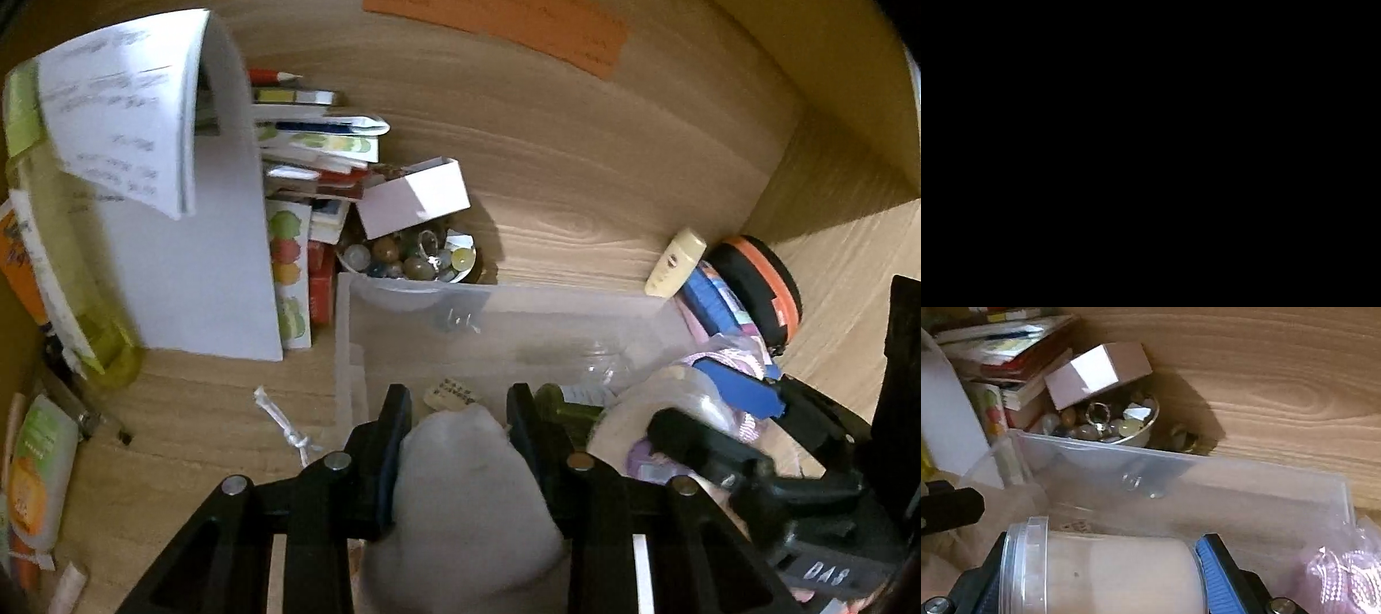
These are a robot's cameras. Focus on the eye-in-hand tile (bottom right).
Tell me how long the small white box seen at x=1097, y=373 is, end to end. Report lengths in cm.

9.6 centimeters

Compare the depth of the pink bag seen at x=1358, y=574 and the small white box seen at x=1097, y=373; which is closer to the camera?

the pink bag

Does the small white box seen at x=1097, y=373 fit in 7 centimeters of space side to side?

yes

